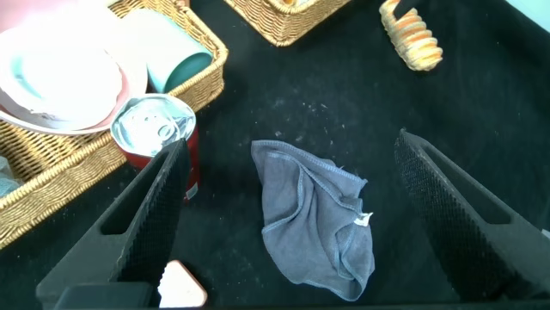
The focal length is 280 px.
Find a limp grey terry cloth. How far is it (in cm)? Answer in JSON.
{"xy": [315, 232], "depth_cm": 30.6}
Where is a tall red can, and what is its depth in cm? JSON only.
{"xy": [155, 119], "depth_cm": 20.0}
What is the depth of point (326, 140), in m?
0.391
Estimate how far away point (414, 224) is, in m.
0.371
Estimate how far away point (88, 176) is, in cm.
29.3
